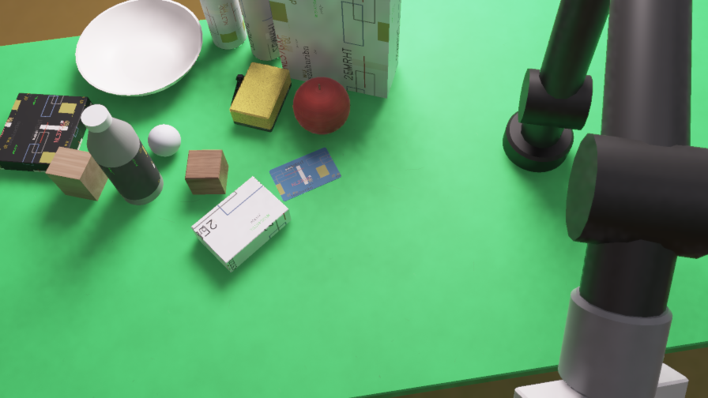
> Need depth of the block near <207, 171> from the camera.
80.8 centimeters
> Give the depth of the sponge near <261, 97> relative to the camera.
87.4 centimeters
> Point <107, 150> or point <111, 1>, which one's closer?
Point <107, 150>
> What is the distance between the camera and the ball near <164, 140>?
83.9 centimeters
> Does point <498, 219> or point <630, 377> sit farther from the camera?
Point <498, 219>
